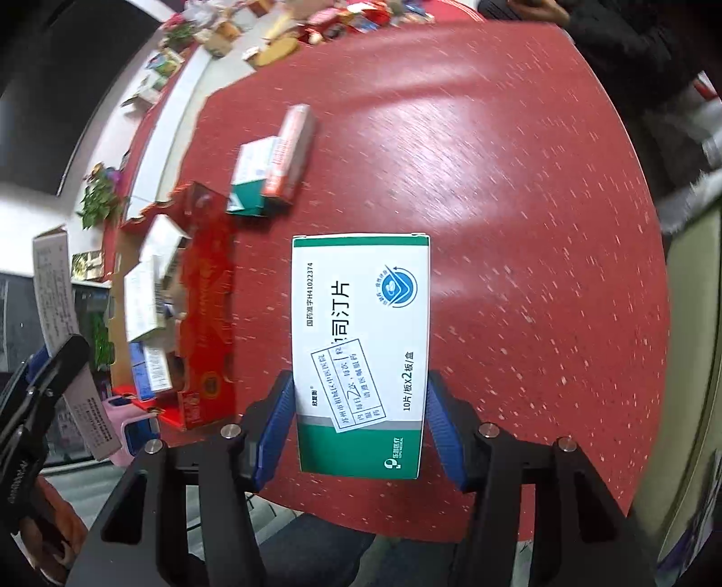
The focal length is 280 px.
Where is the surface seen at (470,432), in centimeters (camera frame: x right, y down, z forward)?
(3.6, 4.1, 7.7)

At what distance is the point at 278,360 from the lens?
31.5 centimetres

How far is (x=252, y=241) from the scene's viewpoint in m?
0.336

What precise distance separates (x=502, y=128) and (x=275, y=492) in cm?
54.0

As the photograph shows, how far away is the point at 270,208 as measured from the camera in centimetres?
31.8

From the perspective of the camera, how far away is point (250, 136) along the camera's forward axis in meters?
0.364

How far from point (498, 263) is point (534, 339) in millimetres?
79

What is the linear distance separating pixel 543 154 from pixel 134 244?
625mm

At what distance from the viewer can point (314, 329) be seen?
0.373ft

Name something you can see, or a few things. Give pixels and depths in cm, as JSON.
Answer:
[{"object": "open red cardboard tray", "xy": [205, 316], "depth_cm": 30.0}, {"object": "broader white-and-green tablet box", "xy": [361, 352], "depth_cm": 11.3}]

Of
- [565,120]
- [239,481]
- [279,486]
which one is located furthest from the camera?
[279,486]

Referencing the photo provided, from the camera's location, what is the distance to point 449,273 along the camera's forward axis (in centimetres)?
25.6

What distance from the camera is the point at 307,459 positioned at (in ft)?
0.390

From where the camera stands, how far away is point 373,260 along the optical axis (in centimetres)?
11.1

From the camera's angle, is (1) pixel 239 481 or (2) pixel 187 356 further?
(2) pixel 187 356

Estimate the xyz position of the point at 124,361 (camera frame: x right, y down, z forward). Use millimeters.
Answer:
(-423, 107, 359)

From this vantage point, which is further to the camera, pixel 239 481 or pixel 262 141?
pixel 262 141

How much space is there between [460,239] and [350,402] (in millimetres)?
203
